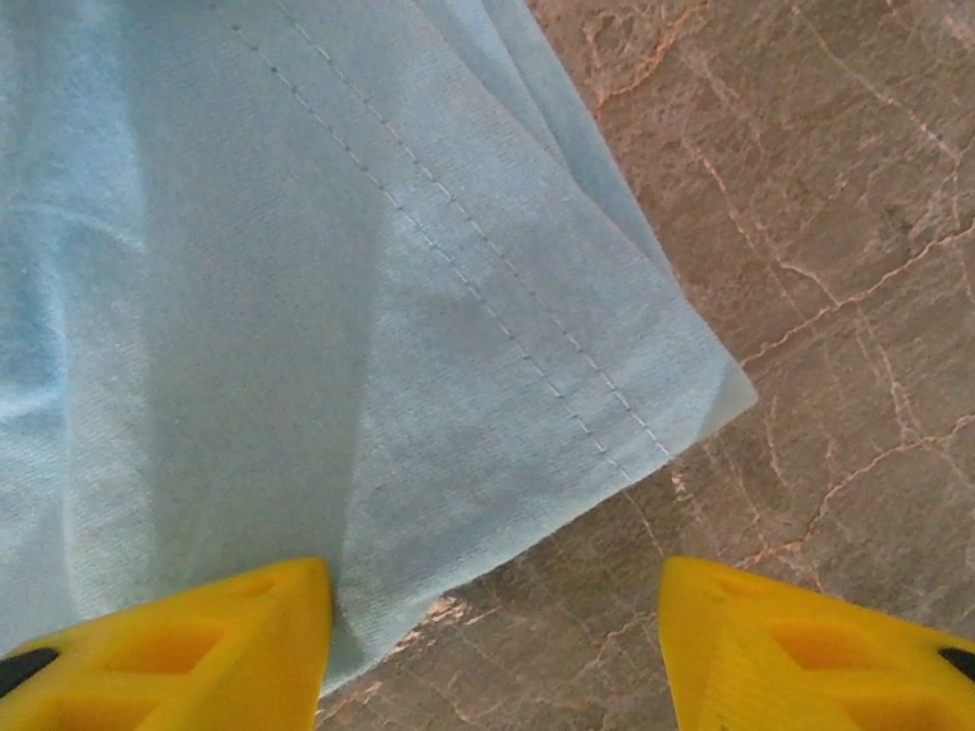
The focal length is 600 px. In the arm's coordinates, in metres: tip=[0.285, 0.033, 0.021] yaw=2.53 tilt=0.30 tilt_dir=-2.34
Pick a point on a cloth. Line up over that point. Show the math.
Cloth: at (343, 305)
Where the gripper would land: (494, 571)
Error right in the picture: about -0.023 m
Error up in the picture: about 0.043 m
Picture right, in the arm's axes = (cos(yaw), sin(yaw)) = (cos(2.53), sin(2.53)) = (-0.819, 0.574)
Picture up, in the arm's axes = (-sin(yaw), cos(yaw)) = (-0.574, -0.819)
Move = error right * picture right + error up * picture up = -0.023 * (-0.819, 0.574) + 0.043 * (-0.574, -0.819) = (-0.006, -0.048) m
Target = tip + move = (0.285, 0.033) + (-0.006, -0.048) = (0.279, -0.015) m
Distance to move = sqrt((-0.006)^2 + (-0.048)^2) = 0.048 m
Already lined up (within 0.02 m)? 0.048 >= 0.02, so no
